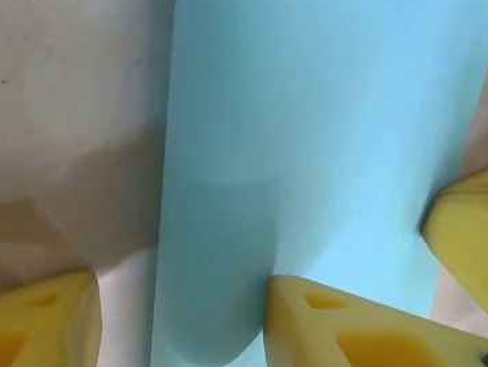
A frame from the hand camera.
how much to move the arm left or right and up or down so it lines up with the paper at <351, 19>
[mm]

The offset is 31 mm right and 43 mm up.

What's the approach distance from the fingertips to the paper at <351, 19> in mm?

The paper at <351, 19> is 27 mm ahead.

